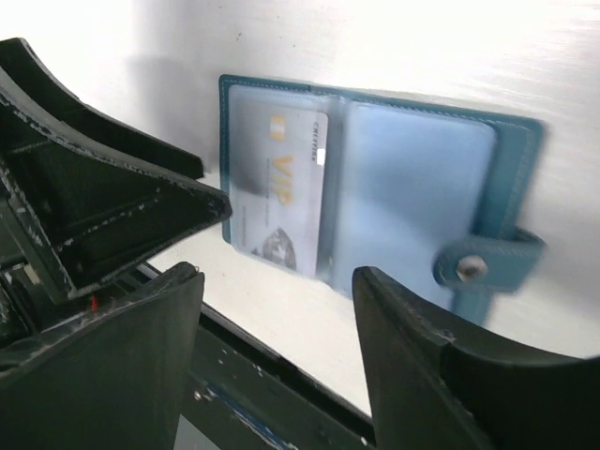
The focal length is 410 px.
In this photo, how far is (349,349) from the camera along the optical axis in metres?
0.235

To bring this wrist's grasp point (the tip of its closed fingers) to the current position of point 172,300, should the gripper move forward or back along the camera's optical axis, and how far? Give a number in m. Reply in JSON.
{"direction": "back", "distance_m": 0.037}

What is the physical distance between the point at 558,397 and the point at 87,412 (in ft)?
0.221

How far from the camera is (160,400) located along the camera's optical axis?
103mm

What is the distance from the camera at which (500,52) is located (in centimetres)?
14.4

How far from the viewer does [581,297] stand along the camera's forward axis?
155 mm

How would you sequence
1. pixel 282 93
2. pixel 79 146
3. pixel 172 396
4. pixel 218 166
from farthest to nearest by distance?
pixel 218 166 → pixel 282 93 → pixel 79 146 → pixel 172 396

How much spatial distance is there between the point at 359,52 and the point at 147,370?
0.149 metres

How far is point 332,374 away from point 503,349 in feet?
0.632

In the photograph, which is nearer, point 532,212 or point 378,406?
point 378,406

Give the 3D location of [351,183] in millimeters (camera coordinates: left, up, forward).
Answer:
(-23, 19, 184)

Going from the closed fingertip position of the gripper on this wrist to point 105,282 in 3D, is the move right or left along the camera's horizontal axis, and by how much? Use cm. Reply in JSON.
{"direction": "left", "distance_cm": 7.7}

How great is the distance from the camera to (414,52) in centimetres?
16.1

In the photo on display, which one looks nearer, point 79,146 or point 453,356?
point 453,356

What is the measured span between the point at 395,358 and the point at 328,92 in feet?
0.431

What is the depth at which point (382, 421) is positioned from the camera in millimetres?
112

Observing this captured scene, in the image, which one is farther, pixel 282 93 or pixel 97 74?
pixel 97 74

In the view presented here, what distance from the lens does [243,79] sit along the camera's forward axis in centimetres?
21.4

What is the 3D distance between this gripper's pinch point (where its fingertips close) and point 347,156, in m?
0.065

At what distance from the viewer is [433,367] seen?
7.6 cm

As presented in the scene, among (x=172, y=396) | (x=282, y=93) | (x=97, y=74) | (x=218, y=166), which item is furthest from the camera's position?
(x=97, y=74)

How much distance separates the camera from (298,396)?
0.281 meters

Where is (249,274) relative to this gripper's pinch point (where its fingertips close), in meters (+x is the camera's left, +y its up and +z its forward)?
(0.025, -0.015, 0.119)

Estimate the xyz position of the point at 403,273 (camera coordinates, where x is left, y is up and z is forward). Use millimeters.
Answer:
(-46, -21, 183)

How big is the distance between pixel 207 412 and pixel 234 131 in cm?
27.1

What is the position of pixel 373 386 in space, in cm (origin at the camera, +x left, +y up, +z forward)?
(-2.2, -4.8, 12.1)

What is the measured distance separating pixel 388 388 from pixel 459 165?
0.088 metres
